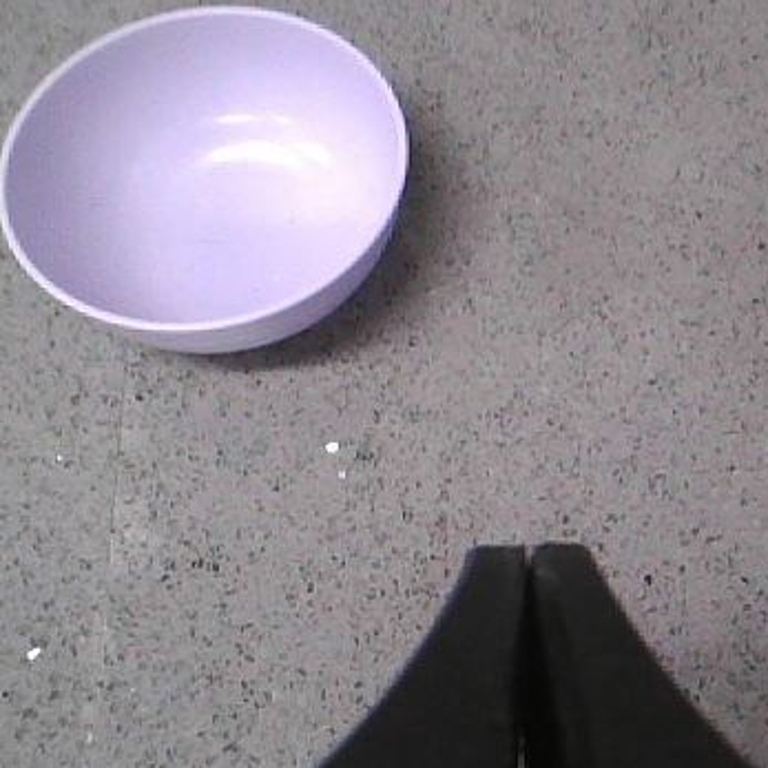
- State the distance between the gripper fingertips and the lilac bowl.
- 33.4 cm
